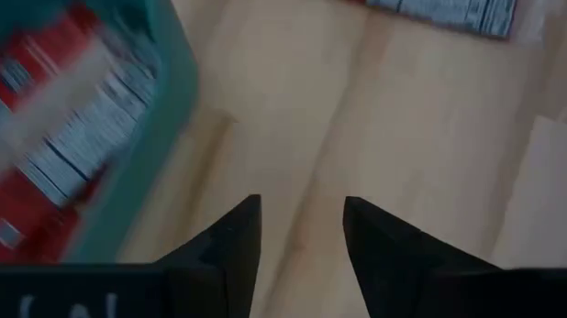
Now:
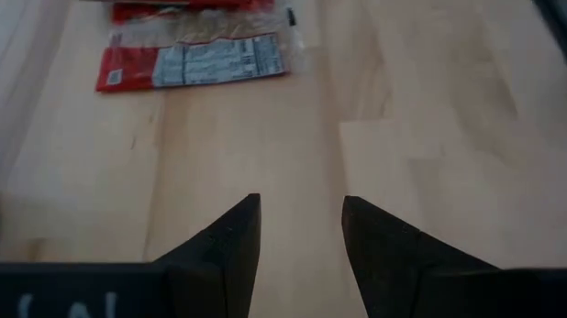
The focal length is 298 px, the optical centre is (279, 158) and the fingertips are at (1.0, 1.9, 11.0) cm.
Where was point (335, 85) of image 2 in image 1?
[554, 73]
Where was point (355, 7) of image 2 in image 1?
out of view
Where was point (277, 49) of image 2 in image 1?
[512, 9]
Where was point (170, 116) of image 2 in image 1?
[367, 42]
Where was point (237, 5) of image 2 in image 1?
out of view
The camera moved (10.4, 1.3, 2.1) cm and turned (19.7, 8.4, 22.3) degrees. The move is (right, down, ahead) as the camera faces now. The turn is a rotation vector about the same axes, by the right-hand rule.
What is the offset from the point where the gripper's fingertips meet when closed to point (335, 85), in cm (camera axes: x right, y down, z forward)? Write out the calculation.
In image 1: (554, 73)
Lens distortion: small
With the camera's turn undone = (554, 73) rotated by (-19.7, -8.4, -22.3) degrees = (442, 106)
Disparity in x = 442 - 335 = 107 px
Pixels from centre = 442 - 279 = 163 px
Depth = (focal length * move right - pixels from centre * move ahead) / disparity = (298 * 10.4 - 163 * 2.1) / 107 = (3099.2 - 342.3) / 107 = 2756.9 / 107 = 25.8 cm
Right of the camera = (x - centre x) * depth / focal length = (335 - 279) * 25.8 / 298 = 4.8 cm
Down from the camera = (y - centre y) * depth / focal length = (85 - 158) * 25.8 / 298 = -6.3 cm
Offset = (right, down, depth) - fingertips = (4.8, -6.3, 25.8) - (1.0, 1.9, 11.0) = (3.8, -8.2, 14.8) cm
Would the fingertips close on that exact spot? no
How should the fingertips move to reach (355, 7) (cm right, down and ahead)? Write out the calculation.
In image 1: out of view, so can't triangulate
Depth by eye: about 29.4 cm
Right of the camera = (x - centre x) * depth / focal length = (355 - 279) * 29.4 / 298 = 7.5 cm
Down from the camera = (y - centre y) * depth / focal length = (7 - 158) * 29.4 / 298 = -14.9 cm
Offset = (right, down, depth) - fingertips = (7.5, -14.9, 29.4) - (1.0, 1.9, 11.0) = (6.5, -16.8, 18.4) cm
Would the fingertips close on that exact spot? no
